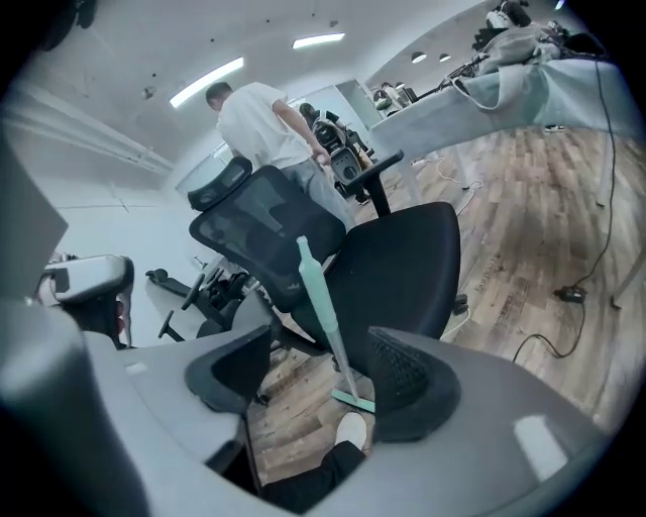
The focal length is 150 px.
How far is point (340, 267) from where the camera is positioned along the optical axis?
1.820ft

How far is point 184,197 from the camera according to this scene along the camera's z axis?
7.419ft

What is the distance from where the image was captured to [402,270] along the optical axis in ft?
1.15

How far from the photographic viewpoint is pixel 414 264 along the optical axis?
335 mm

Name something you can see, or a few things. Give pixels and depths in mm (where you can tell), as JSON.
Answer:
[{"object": "broom", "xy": [326, 302]}, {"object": "black office chair", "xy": [395, 264], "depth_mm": 379}]

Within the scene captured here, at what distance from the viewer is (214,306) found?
48.03 inches

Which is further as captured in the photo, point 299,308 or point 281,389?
point 281,389

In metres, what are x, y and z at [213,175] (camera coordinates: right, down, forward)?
(-2.023, -1.500, 2.354)

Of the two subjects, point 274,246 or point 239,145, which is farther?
point 239,145

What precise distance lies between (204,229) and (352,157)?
177.8 centimetres

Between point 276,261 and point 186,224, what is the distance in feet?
9.51

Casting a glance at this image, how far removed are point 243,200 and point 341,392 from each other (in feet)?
3.31

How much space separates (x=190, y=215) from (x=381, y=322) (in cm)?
347.0

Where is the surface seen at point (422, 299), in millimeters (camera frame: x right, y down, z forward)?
(205, 91, 267)

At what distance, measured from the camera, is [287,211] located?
0.67 metres

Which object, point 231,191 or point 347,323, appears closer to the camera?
point 347,323

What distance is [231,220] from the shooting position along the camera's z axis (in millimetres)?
596

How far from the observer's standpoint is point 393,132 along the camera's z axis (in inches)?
20.36
